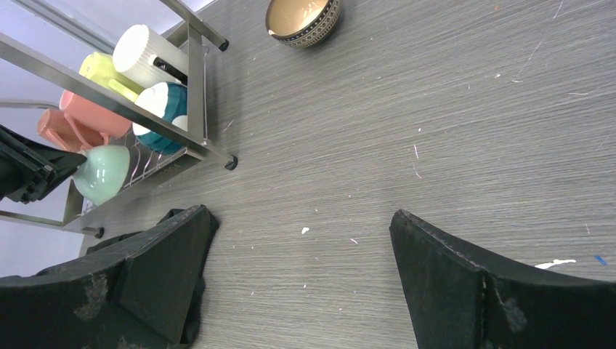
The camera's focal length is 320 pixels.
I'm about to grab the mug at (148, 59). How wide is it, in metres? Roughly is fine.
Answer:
0.08
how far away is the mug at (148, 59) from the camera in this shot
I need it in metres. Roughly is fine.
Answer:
0.47
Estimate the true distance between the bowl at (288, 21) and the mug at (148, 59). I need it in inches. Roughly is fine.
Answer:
9
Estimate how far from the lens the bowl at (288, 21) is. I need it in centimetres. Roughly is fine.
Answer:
44
